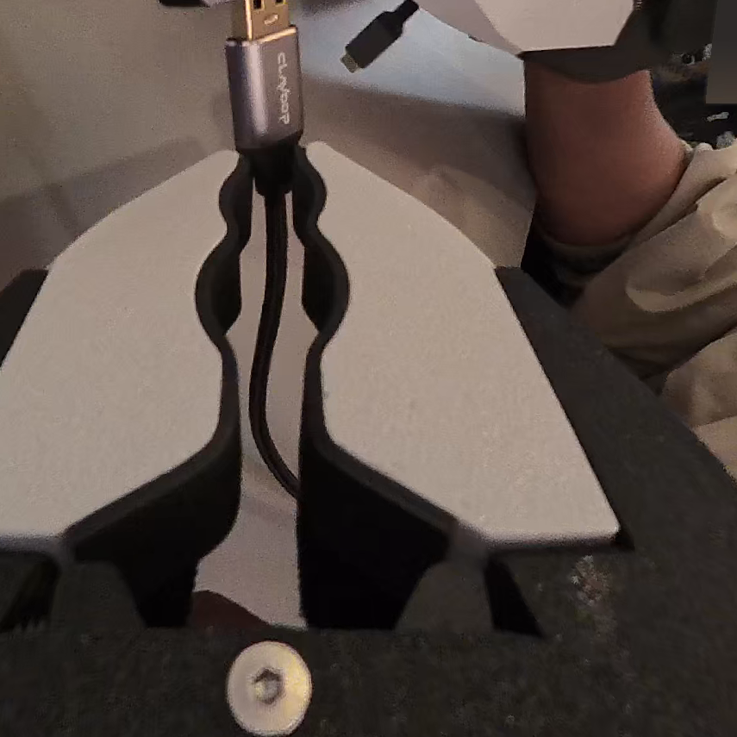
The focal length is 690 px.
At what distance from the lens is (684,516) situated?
74mm

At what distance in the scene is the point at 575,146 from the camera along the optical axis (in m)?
0.410

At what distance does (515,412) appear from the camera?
0.080 metres

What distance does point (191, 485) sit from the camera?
0.233ft

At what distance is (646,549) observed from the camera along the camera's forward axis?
2.80 inches

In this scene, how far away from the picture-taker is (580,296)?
0.498 meters

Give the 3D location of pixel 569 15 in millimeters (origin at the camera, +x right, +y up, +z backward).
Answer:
(58, 102, -191)

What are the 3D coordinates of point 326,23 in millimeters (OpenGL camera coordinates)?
(-18, 157, -291)

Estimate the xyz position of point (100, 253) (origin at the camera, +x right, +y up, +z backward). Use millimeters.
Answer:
(-38, 16, -92)

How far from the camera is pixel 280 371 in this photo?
24.9 cm

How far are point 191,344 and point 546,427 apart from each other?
0.040 metres

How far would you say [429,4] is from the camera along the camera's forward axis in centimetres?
16.7

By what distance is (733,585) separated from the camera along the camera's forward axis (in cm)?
6.9
